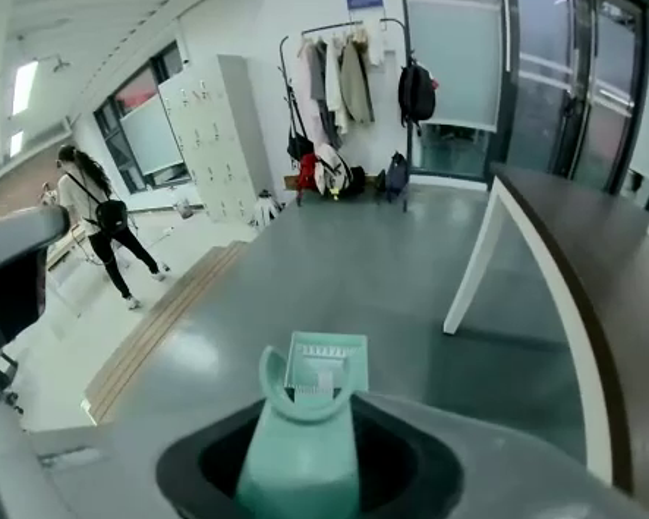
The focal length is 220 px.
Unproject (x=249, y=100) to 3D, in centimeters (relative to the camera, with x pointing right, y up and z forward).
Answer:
(-76.7, 170.3, 206.4)

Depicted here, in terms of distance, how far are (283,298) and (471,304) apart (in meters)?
1.050

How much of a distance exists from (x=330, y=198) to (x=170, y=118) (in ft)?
6.680

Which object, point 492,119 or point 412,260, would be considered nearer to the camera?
point 412,260

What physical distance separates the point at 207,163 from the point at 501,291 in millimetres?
2940

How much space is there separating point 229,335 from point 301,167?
1.694 m

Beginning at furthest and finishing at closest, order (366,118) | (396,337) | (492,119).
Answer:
(492,119)
(366,118)
(396,337)

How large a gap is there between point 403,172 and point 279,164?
1458 millimetres

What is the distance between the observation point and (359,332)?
1032 mm

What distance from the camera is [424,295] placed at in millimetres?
1163

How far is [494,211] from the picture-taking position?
0.585m

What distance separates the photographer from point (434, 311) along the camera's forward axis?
106.9 centimetres

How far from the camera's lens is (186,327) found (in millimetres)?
1194

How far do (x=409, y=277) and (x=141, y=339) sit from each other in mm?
1918

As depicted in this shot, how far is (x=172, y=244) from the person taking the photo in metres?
2.661

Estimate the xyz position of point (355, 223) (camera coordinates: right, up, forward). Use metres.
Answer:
(0.254, 0.298, 1.839)

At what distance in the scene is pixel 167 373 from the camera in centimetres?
95.0

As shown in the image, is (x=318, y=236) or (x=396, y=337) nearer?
(x=396, y=337)

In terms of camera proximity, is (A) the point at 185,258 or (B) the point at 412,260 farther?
(A) the point at 185,258

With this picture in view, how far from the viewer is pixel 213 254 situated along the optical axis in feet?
6.758

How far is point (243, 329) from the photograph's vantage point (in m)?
1.131

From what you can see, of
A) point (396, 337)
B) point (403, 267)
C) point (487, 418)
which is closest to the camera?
point (487, 418)

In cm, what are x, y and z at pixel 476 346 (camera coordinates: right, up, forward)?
(71.3, -38.8, 87.7)
